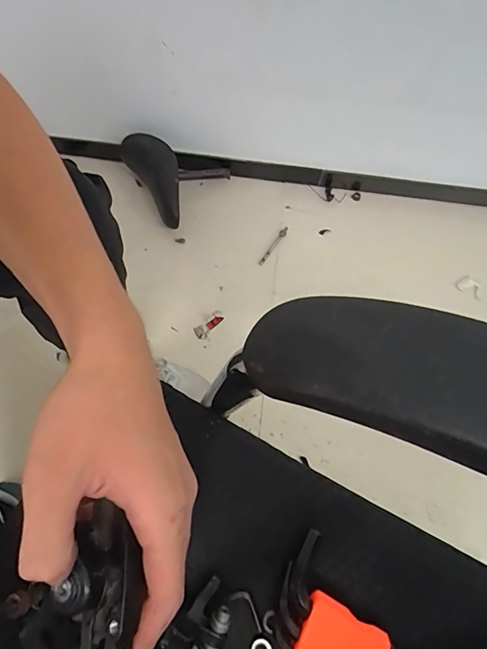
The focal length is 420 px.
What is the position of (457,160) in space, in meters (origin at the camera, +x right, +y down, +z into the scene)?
(0.445, -0.345, 0.883)

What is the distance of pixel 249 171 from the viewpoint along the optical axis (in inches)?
38.80

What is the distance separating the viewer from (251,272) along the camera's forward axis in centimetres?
88.5

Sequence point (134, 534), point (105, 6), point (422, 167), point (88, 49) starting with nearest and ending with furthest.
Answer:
1. point (134, 534)
2. point (105, 6)
3. point (88, 49)
4. point (422, 167)

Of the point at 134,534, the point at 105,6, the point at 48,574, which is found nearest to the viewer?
the point at 48,574

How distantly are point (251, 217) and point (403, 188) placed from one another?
0.362 metres

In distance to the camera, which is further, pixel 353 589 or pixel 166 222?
pixel 166 222

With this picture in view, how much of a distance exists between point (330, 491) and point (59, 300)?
22.7cm

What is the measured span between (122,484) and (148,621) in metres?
0.065

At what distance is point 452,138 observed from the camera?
83.0cm

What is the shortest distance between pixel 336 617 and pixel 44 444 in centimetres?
20.0

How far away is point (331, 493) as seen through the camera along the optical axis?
1.005ft

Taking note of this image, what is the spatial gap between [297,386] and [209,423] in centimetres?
17.7

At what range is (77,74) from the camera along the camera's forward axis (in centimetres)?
83.4

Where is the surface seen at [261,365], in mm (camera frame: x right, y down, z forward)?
(7, 16, 165)

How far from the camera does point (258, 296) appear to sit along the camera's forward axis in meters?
0.853

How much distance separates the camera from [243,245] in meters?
0.911

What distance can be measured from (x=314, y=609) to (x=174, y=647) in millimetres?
87

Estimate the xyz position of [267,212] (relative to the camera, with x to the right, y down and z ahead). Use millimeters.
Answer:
(54, -257, 948)

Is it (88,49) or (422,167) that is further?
(422,167)

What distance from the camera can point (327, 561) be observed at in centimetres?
28.1

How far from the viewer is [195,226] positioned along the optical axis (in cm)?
92.1

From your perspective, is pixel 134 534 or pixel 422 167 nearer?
pixel 134 534
